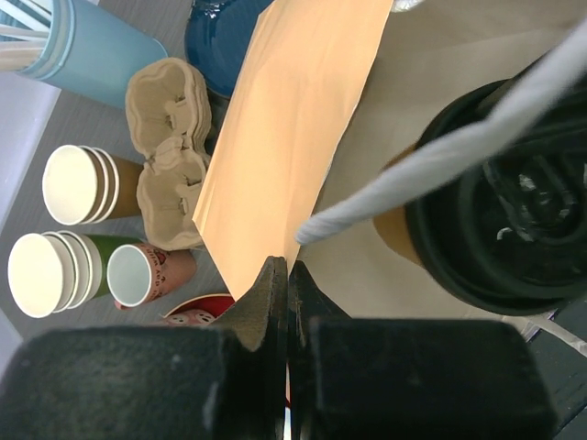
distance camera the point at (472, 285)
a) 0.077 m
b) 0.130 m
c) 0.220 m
b

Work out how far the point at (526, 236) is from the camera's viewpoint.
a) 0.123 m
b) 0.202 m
a

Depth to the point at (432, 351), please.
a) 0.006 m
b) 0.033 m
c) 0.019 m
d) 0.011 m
b

